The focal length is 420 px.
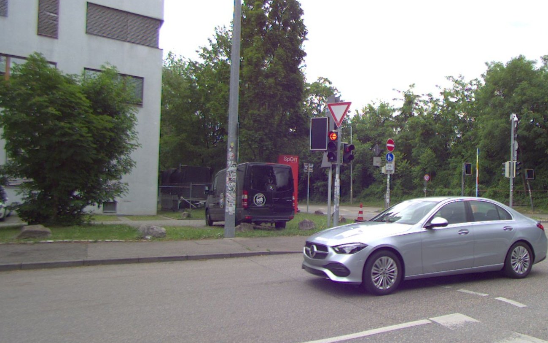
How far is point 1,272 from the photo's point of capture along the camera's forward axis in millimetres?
7912

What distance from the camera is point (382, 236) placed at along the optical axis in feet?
20.6

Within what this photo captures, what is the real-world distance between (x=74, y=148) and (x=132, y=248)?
5789 mm

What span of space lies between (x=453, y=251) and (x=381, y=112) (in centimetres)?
5527

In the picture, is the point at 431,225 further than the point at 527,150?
No

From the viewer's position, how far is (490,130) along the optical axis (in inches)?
1327

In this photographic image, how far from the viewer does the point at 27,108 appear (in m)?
15.5

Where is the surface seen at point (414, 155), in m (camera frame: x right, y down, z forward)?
(17.31, -1.98, 49.43)

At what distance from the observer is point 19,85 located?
1452 cm

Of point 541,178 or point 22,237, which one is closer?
point 22,237

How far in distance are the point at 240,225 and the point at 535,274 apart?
8698 mm

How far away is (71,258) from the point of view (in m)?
8.69

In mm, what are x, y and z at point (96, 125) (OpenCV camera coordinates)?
(-5574, -1377, 14130)

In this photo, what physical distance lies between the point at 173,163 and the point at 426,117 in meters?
27.5

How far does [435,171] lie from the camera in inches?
1787

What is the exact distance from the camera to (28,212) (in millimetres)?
15029

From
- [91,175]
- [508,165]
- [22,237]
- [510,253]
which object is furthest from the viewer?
[508,165]

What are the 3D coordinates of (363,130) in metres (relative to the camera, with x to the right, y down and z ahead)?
(12.27, -5.44, 55.94)

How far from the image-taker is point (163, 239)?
11303mm

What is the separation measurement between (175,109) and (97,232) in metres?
24.7

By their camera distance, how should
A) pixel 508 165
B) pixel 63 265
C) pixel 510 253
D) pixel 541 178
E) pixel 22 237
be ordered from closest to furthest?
pixel 510 253
pixel 63 265
pixel 22 237
pixel 508 165
pixel 541 178

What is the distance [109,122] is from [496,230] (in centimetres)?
1233
